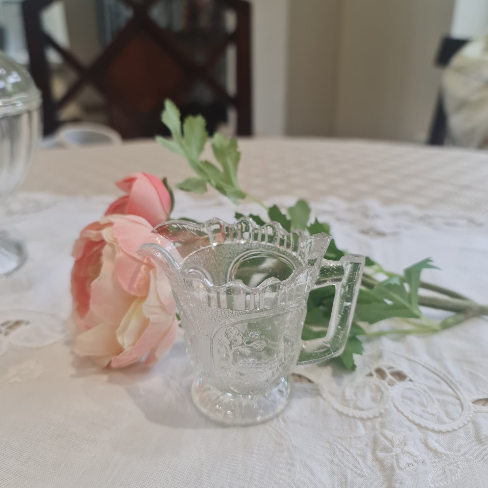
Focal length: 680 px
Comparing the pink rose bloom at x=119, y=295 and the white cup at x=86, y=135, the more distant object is the white cup.
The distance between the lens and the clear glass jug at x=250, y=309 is 26.7 centimeters.
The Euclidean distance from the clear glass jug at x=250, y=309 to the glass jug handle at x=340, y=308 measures 4.4 centimeters.
